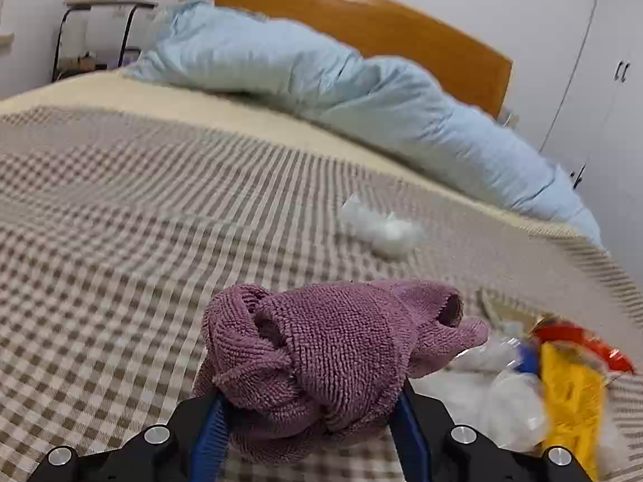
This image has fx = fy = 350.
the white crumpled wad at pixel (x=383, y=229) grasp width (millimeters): 38
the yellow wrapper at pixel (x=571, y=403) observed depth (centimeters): 20.4
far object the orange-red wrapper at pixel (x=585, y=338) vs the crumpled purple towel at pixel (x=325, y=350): orange-red wrapper
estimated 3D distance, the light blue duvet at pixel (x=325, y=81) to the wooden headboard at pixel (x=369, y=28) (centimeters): 99.9
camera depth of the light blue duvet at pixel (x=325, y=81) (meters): 0.715
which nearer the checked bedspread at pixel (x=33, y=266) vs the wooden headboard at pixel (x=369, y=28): checked bedspread
